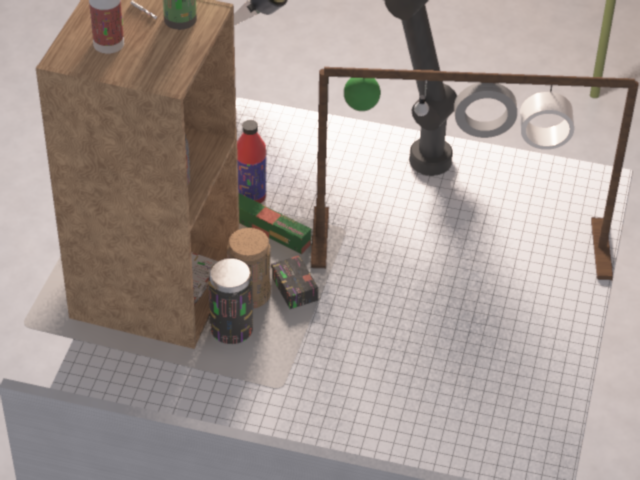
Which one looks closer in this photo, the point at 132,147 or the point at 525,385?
the point at 132,147

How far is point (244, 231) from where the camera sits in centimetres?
307.5

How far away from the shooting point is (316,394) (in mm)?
2998

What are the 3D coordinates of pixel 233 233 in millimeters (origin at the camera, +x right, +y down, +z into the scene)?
(-157, -12, 3071)

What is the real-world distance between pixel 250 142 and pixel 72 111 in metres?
0.563

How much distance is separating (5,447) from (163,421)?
1369mm

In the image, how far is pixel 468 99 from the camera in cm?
296.5

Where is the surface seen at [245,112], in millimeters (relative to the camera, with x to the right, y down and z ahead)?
(-155, -265, 3521)

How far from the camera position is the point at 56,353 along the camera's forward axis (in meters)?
4.189

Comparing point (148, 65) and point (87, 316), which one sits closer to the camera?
point (148, 65)

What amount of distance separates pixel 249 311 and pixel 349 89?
0.436m

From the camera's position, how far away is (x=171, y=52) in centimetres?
271.8

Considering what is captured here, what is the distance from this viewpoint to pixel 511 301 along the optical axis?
3.162 m

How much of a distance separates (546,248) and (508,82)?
435 mm

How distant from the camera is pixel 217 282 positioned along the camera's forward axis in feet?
9.751

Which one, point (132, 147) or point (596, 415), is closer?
point (132, 147)

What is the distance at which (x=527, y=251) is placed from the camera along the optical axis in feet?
10.674

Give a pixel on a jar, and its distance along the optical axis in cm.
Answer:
[255, 259], 304.1 cm
